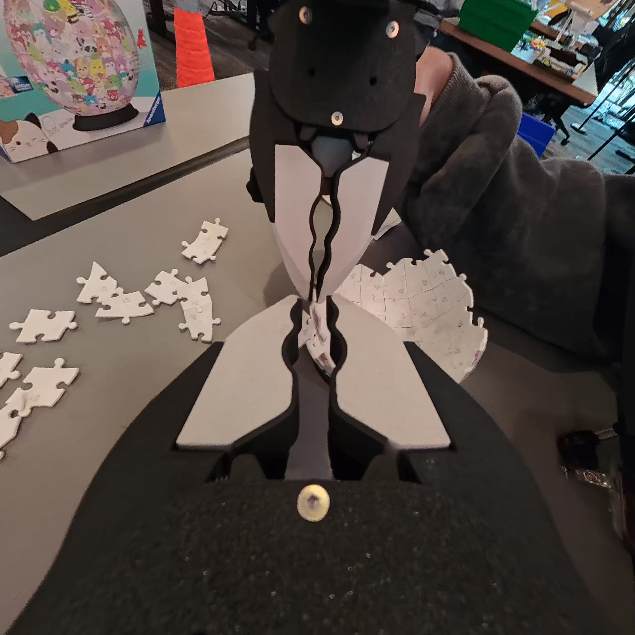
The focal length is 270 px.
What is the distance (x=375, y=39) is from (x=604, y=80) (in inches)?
153.96

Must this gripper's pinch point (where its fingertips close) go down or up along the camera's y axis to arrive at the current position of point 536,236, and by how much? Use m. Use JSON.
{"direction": "up", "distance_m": 0.070}

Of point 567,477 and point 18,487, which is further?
point 567,477

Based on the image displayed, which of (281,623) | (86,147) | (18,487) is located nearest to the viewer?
(281,623)

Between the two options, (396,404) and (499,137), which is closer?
(396,404)

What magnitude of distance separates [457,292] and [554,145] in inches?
161.25

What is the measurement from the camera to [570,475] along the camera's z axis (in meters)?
0.248

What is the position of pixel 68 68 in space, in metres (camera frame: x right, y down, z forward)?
(-0.255, -0.256, 0.274)

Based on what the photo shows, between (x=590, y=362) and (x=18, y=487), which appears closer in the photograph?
(x=18, y=487)

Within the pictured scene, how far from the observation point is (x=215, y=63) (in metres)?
2.047

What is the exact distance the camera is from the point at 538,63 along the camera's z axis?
1143mm

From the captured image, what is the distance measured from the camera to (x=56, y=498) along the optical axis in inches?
6.30

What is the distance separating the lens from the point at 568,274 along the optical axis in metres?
0.263

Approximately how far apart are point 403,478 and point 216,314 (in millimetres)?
222

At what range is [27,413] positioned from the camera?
0.175m

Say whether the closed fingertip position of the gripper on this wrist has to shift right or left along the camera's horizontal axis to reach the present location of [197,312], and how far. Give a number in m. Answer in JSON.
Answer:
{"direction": "left", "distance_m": 0.107}

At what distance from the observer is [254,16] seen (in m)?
2.548

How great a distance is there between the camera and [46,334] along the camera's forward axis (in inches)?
7.96

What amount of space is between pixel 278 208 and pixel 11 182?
31.5 cm

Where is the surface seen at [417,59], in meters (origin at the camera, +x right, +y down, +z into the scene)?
(0.050, -0.130, 0.134)

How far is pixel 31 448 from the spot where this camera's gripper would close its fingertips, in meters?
0.204

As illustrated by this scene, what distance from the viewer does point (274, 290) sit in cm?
27.7

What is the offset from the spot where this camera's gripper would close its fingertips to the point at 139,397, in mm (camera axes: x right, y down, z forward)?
(-131, 69, 55)

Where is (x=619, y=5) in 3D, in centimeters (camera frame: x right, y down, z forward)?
(255.2, -263.0, 224.8)

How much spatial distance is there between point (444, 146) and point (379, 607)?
0.283 metres

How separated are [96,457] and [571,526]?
14.55 inches

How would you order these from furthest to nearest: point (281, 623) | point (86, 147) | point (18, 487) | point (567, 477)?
point (86, 147), point (567, 477), point (18, 487), point (281, 623)
